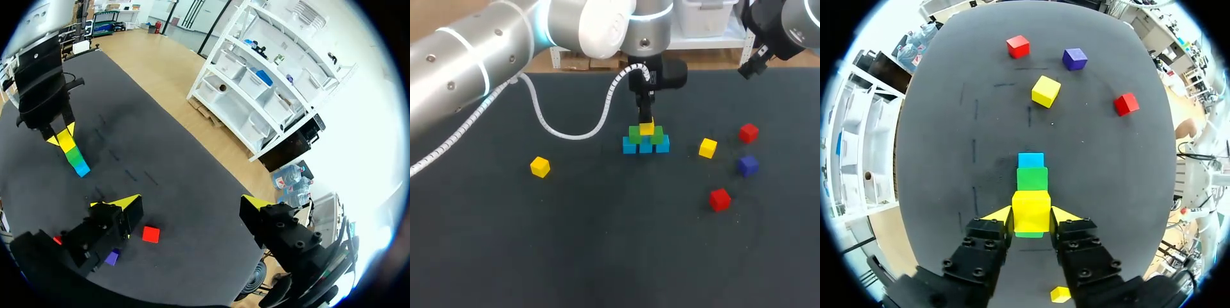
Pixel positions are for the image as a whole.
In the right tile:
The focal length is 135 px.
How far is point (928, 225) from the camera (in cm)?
18.1
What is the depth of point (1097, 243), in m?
0.059
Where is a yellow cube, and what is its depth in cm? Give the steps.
Position in the image: (1032, 211)
Endpoints: (1012, 211), (1049, 211)
Size in the image = 1049 - 1012 = 37 px
True size: about 2.9 cm
Distance = focal length * true size / size in the image = 135 * 2.9 / 37 = 10.6 cm
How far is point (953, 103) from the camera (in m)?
0.192
